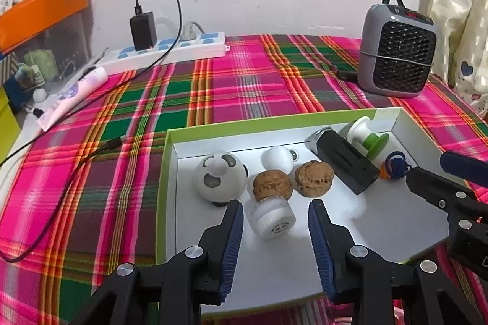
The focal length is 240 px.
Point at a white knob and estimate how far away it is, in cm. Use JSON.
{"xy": [278, 156], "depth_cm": 18.9}
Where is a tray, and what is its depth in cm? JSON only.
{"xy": [169, 178], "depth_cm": 16.8}
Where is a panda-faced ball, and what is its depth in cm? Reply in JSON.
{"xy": [220, 178], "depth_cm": 17.3}
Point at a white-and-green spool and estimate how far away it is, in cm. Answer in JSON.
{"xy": [366, 135], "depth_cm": 20.9}
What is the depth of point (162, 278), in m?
0.066
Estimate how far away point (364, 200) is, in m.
0.186
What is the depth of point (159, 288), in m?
0.062
